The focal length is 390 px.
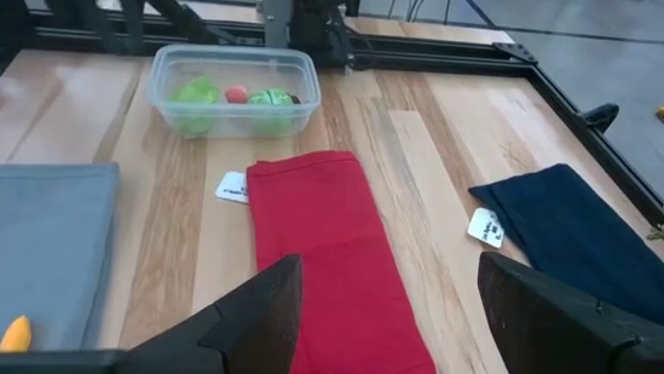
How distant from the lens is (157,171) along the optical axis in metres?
0.395

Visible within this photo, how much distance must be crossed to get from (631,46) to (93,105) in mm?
4133

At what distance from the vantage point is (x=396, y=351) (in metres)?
0.286

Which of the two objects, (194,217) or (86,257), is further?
(194,217)

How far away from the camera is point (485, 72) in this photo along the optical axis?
0.630 meters

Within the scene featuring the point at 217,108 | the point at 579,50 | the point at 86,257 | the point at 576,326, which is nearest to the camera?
the point at 576,326

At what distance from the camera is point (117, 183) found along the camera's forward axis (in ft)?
1.192

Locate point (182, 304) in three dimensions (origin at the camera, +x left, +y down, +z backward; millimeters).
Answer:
(113, 89, -301)

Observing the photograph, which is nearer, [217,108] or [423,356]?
[423,356]

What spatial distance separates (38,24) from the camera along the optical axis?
51.9cm

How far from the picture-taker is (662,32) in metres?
3.611

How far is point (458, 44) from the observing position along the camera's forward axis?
660mm

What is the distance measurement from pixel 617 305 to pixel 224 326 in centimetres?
39.5

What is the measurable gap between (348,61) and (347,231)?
29.7cm

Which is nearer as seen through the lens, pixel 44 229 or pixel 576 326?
pixel 576 326

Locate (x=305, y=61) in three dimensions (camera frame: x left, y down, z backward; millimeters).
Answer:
(31, -150, -475)

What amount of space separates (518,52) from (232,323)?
73.0 centimetres

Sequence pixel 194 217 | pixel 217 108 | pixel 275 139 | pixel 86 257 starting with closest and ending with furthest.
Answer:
pixel 86 257 → pixel 194 217 → pixel 217 108 → pixel 275 139

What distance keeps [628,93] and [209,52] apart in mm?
3102

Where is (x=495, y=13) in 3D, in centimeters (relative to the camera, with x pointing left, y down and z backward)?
(-140.5, -148.5, -332.0)

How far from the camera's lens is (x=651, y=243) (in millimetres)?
397

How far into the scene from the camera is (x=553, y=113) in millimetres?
579

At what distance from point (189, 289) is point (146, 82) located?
0.302 m
